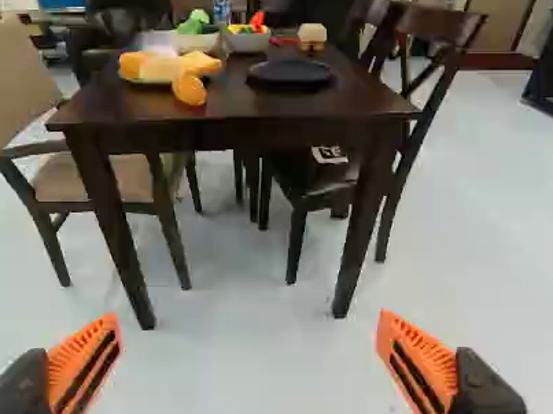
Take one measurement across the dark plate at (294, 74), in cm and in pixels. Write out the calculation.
Real size ≈ 23.4 cm
Edge pixels: (249, 74), (334, 74)
Apparent size = 334 − 249 = 85 px
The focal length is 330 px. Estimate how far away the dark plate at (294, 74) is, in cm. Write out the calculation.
Distance from the camera = focal length × real size ÷ apparent size = 330 × 23.4 ÷ 85 = 90.8 cm
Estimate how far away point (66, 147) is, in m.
0.978
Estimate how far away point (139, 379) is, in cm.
103.9
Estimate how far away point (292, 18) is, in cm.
364.4
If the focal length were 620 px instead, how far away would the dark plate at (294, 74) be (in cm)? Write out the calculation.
Distance from the camera = focal length × real size ÷ apparent size = 620 × 23.4 ÷ 85 = 170.7 cm
